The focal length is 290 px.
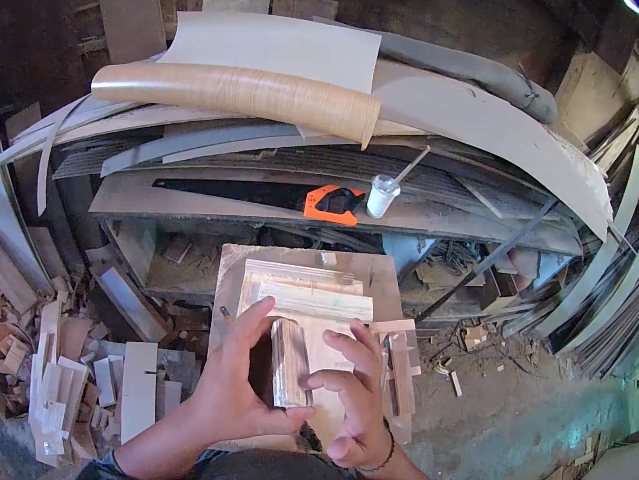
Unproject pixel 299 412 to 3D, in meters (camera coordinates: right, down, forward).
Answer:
(-0.013, 0.148, 0.215)

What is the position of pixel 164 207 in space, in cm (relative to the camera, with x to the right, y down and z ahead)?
(-36.7, -8.3, 61.2)

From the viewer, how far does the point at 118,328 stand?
1.11 meters

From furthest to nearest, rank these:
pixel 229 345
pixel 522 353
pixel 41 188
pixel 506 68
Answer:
pixel 522 353, pixel 506 68, pixel 41 188, pixel 229 345

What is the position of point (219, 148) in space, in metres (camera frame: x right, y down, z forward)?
(-0.181, -0.175, 0.493)

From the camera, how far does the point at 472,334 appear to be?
5.505 feet

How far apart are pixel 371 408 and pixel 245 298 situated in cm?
35.9

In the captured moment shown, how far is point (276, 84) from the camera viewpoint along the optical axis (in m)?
0.38

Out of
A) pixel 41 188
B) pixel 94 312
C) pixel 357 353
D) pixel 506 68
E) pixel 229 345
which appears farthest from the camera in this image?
pixel 94 312

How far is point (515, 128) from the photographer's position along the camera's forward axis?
0.61 metres

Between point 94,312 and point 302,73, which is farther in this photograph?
point 94,312

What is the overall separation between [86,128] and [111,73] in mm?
128

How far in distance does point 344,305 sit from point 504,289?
106.7 cm

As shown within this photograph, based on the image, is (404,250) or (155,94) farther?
(404,250)

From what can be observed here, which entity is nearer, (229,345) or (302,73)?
(229,345)

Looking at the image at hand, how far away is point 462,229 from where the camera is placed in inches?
30.86

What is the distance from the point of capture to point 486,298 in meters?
1.22

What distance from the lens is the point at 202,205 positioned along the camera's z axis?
0.64 metres

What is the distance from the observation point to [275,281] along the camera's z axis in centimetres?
55.3

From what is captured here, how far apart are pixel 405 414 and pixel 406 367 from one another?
0.10 m

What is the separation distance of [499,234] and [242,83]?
838 millimetres

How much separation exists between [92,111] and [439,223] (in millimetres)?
905

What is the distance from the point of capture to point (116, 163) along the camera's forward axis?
479 millimetres
